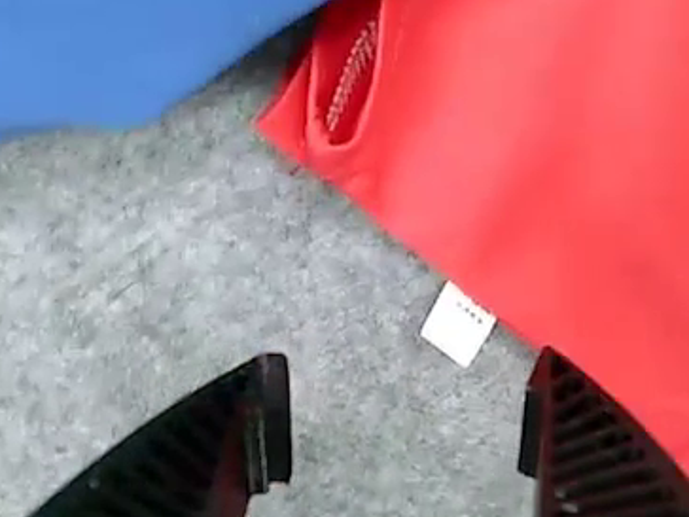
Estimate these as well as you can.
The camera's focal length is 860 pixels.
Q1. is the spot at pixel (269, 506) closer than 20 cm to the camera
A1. no

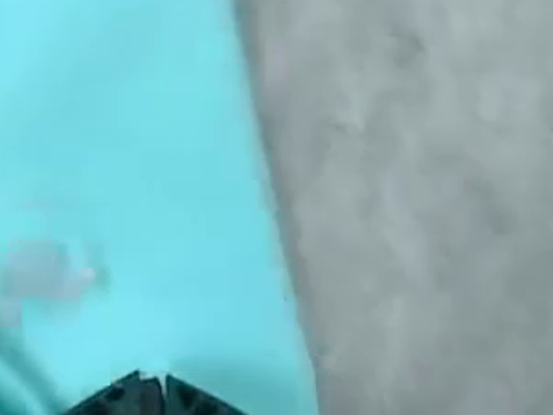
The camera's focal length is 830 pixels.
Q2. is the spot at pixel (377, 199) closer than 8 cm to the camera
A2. no

